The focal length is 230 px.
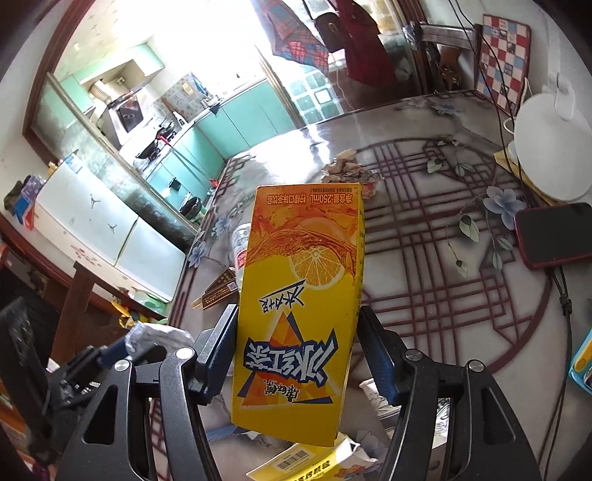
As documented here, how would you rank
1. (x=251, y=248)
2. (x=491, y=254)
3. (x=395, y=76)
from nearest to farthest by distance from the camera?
(x=251, y=248) < (x=491, y=254) < (x=395, y=76)

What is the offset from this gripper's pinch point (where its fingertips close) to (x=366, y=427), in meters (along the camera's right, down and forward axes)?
(0.068, 0.140, 0.040)

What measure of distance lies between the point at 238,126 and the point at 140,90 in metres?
1.42

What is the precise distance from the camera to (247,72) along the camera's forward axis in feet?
7.08

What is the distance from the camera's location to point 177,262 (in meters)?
1.84

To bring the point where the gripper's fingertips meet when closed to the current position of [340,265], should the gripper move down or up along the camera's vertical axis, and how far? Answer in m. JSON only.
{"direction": "up", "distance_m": 0.029}

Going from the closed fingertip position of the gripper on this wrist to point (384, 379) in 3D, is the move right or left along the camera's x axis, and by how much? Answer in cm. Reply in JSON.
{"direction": "right", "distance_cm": 3.3}

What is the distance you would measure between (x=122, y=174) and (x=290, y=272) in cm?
193.5

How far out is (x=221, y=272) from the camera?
39.6 centimetres

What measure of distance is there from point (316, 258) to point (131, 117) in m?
2.96

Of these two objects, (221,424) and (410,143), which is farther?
(410,143)

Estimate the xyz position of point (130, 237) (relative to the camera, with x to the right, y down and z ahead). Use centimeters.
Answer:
(-129.1, -9.4, 142.6)

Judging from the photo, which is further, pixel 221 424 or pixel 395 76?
pixel 395 76

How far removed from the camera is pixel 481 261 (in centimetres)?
20.2

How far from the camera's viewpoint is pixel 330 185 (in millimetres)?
109

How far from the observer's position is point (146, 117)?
6.668ft

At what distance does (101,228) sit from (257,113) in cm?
199.1

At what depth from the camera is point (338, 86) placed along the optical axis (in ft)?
2.80

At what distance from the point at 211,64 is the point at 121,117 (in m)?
1.31

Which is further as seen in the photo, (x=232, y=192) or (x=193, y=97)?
(x=193, y=97)

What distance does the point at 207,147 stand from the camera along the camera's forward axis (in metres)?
2.46

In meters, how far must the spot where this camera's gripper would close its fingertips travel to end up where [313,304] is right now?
0.03

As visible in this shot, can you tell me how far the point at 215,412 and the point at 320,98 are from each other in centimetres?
122.5

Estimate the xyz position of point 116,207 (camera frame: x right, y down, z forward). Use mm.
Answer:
(-1387, -326, 1327)

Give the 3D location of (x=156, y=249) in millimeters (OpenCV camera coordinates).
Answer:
(-1172, 1, 1652)

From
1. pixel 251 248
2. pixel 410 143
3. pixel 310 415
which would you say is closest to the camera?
pixel 310 415

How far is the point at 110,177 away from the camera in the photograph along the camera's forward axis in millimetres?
1345
